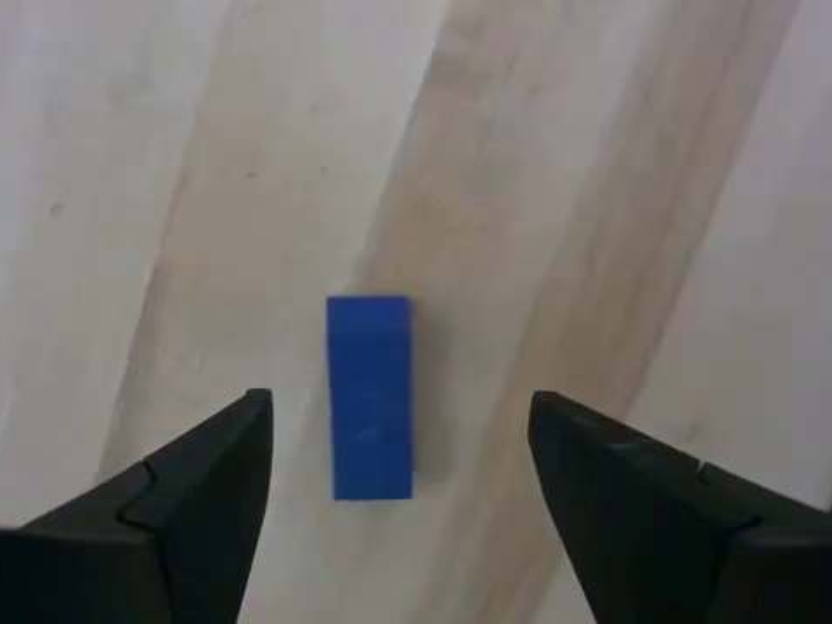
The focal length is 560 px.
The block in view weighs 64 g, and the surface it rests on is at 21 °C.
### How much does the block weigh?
64 g

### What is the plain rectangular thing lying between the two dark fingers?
A blue block

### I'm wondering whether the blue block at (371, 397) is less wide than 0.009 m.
No.

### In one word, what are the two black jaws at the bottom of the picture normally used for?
Gripping

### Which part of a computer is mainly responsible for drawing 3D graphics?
The graphics card (GPU)

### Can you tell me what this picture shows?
A blue rectangular block lies on a light wood-grained surface, with two black gripper fingers reaching in from the bottom corners.

